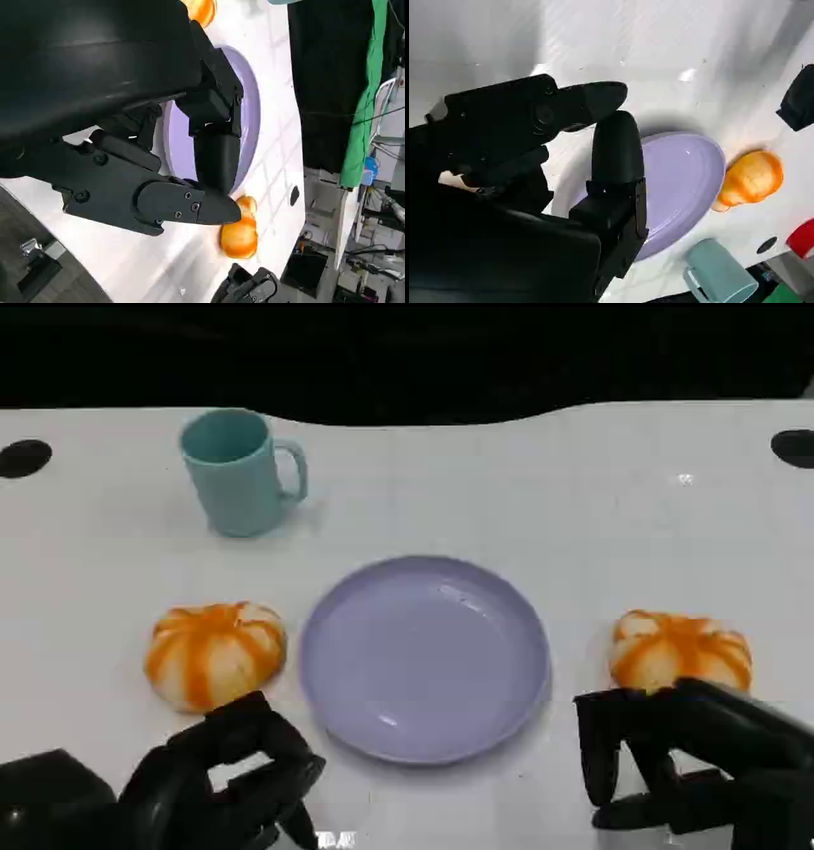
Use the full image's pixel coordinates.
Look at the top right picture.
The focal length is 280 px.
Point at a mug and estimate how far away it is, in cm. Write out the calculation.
Pixel: (720, 277)
Endpoints: (694, 297), (734, 258)
Size in pixels = sqrt((734 - 694)**2 + (297 - 258)**2) = 56 px
Actual size ~ 8.9 cm
Depth = focal length * actual size / size in pixels = 280 * 8.9 / 56 = 44.5 cm
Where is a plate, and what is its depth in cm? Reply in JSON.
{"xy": [684, 177], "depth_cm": 32.7}
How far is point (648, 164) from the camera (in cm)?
29.0
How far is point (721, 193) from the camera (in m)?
0.355
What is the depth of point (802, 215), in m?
0.609
